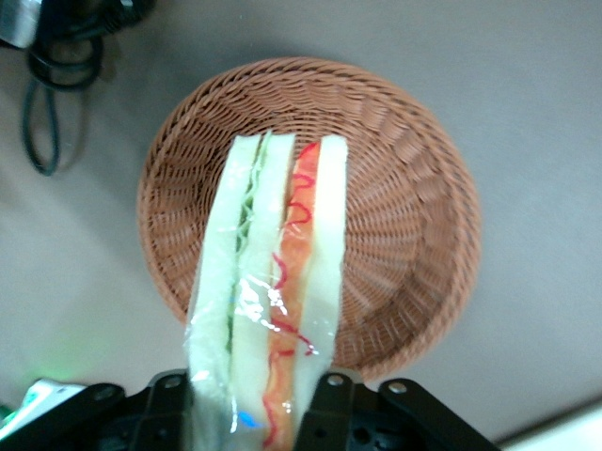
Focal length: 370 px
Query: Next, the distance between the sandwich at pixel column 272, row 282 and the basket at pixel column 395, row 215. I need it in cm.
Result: 22.7
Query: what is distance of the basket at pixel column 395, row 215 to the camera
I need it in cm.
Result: 32.3
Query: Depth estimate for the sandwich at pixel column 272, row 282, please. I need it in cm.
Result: 11.8
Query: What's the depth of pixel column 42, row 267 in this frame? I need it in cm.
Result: 44.9
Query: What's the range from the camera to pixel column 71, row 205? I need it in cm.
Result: 40.9
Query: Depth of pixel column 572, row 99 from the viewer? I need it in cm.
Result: 28.0
